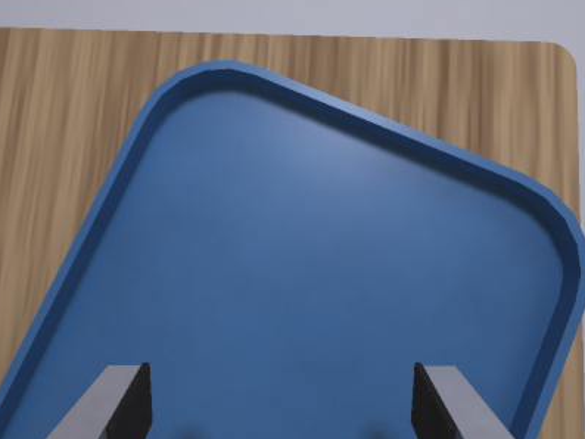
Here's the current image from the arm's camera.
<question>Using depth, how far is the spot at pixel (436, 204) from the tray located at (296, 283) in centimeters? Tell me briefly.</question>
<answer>Roughly 5.8 cm in a straight line.</answer>
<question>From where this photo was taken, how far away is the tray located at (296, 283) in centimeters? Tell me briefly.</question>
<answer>Somewhere near 16.5 cm.</answer>
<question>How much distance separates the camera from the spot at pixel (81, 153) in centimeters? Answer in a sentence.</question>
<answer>The camera is 17.9 cm from the spot at pixel (81, 153).</answer>
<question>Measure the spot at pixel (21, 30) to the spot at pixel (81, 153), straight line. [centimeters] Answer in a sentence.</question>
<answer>It's about 6.1 cm.</answer>
